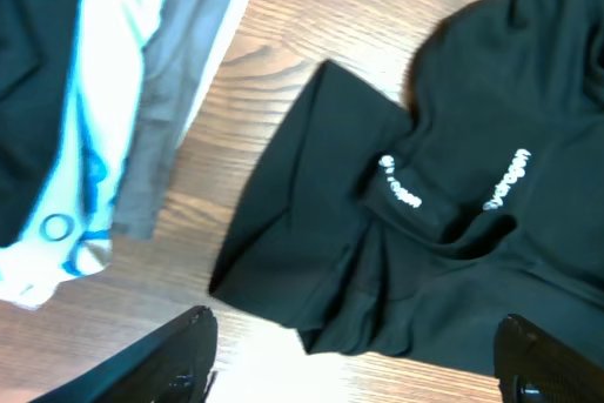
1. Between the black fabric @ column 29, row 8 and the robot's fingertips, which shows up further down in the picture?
the robot's fingertips
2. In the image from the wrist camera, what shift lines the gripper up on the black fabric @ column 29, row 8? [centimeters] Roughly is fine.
left 14 cm; up 7 cm
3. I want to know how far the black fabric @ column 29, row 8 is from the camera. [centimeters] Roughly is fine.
16 cm
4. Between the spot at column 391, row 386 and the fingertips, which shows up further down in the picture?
the spot at column 391, row 386
